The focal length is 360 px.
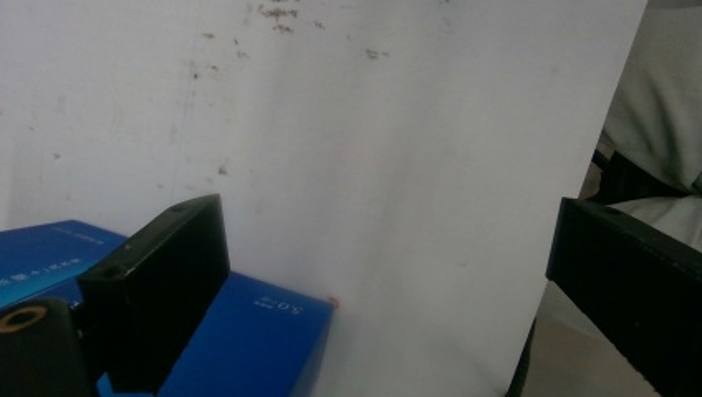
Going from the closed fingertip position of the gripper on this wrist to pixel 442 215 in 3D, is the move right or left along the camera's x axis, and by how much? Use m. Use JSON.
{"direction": "right", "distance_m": 0.056}

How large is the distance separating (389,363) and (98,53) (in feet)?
1.114

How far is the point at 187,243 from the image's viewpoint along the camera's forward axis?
0.268 ft

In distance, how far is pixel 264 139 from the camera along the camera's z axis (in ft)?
0.897

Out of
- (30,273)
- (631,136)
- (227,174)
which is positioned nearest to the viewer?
(30,273)

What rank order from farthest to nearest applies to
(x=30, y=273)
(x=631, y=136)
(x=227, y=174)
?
(x=631, y=136) > (x=227, y=174) > (x=30, y=273)

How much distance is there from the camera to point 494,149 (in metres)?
0.249

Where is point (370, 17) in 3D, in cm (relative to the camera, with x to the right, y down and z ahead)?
(1.3, -12.7, 25.0)

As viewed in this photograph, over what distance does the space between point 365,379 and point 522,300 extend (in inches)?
5.35

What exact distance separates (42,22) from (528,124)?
387 millimetres

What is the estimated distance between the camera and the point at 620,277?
71 mm

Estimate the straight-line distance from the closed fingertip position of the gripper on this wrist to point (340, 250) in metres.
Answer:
0.165

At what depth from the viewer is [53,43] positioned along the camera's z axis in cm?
29.2

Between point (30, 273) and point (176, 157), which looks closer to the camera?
point (30, 273)

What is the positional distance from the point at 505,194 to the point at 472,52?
0.100 meters

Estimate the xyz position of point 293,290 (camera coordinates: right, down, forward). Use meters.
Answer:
(-0.046, 0.073, 0.285)

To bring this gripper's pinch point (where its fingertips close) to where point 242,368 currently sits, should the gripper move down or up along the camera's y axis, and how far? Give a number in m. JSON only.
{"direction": "down", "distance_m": 0.084}

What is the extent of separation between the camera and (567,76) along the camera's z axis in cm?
23.6

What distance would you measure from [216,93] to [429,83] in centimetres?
16.0

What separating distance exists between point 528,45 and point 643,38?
197 mm

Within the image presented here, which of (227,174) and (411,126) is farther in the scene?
(227,174)

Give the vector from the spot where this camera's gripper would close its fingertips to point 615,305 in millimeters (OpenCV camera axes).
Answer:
(45, 14, -40)

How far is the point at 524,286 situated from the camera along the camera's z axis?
0.258m

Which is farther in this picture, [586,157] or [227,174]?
[227,174]

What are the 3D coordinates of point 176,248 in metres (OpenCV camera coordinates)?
(-0.038, 0.011, 0.077)

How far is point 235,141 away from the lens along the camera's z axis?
27.7 cm

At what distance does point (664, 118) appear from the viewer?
0.356 metres
